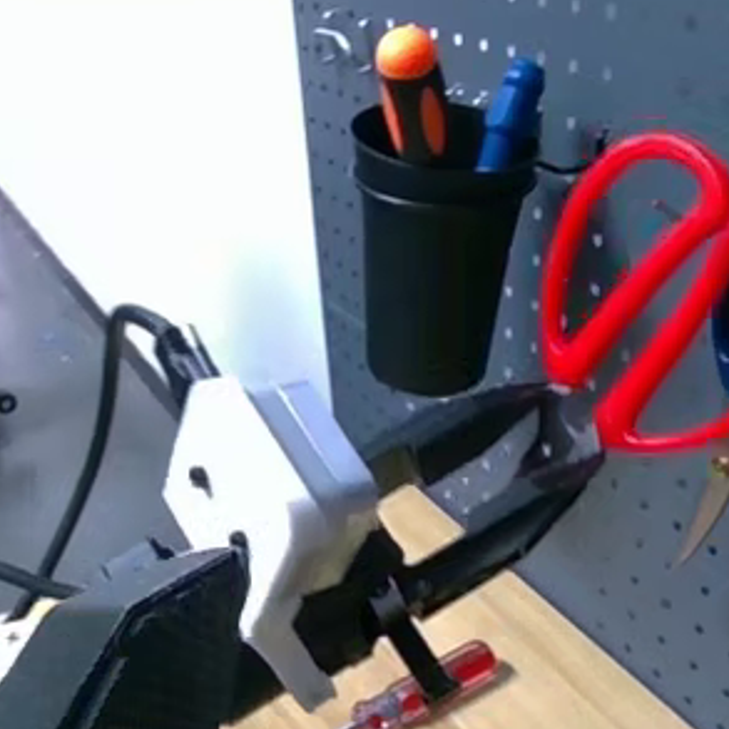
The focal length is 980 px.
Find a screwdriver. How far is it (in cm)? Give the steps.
Position in the image: (404, 55)
Edge pixels: (381, 100), (445, 91)
Apparent size = √((445 − 381)² + (100 − 91)²) = 65 px
Actual size ≈ 2.5 cm
Depth = focal length × actual size ÷ apparent size = 980 × 2.5 ÷ 65 = 37.7 cm
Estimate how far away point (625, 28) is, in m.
0.411
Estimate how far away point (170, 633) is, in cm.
8.3
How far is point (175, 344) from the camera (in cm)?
29.4
